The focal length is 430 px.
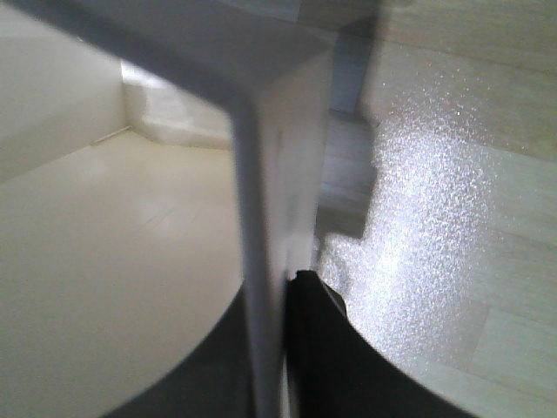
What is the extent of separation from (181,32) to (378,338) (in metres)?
0.783

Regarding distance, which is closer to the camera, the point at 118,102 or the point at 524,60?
the point at 118,102

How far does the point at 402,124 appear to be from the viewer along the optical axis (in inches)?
28.45

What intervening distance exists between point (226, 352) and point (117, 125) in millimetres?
437

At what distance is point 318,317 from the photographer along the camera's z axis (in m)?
0.089

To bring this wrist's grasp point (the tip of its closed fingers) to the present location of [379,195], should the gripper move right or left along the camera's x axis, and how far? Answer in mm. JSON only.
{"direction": "right", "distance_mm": 174}

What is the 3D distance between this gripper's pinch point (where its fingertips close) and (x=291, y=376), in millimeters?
34

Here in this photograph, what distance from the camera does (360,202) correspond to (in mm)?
756

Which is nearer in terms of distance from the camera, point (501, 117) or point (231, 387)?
point (231, 387)

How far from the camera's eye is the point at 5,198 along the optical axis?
0.375 m

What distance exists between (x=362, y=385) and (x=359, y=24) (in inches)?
29.01

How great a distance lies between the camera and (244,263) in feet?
0.228

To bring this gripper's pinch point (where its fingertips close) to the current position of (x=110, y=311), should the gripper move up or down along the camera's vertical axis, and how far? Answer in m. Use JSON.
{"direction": "down", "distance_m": 0.037}

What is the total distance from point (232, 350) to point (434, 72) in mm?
713

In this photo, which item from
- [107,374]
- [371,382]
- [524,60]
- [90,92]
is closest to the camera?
[371,382]

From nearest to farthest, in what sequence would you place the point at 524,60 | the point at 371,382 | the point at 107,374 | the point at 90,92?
1. the point at 371,382
2. the point at 107,374
3. the point at 90,92
4. the point at 524,60

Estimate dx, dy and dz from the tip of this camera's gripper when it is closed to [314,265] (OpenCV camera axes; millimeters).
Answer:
(56, 80, 550)

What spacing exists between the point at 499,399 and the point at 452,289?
20.2 centimetres

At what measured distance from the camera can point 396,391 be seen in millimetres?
64

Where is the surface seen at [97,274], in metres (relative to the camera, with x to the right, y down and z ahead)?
(-0.112, 0.049, 0.266)

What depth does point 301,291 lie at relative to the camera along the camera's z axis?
101 millimetres

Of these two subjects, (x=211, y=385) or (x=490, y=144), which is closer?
(x=211, y=385)

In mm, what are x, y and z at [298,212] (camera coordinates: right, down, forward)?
(5, 5, 118)

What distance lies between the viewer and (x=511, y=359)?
72.1cm

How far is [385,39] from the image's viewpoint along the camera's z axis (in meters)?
0.715

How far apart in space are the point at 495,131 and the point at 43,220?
2.116 ft

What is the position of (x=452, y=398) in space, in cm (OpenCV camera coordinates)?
(30.0, 35.3, 75.2)
